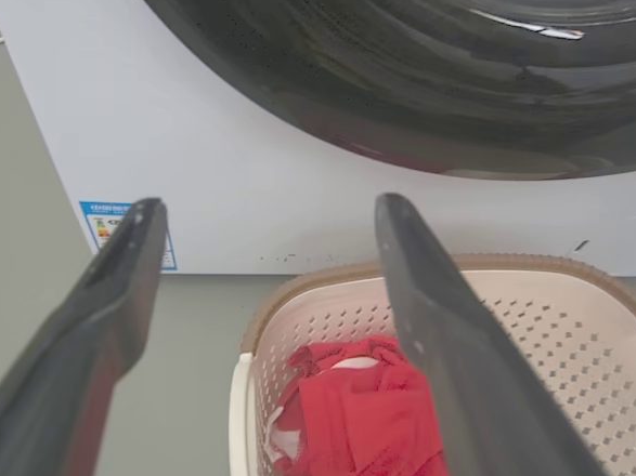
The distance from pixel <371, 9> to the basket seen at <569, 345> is 13.1 inches.
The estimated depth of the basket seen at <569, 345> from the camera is 18.0 inches.
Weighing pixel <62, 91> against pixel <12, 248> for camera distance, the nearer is pixel <62, 91>.
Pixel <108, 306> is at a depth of 3.1 inches.
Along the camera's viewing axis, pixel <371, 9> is 10.4 inches out.
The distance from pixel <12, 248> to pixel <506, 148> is 20.1 inches.
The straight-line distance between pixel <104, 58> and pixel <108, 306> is 10.6 inches.
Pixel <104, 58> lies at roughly 11.8 inches from the camera.
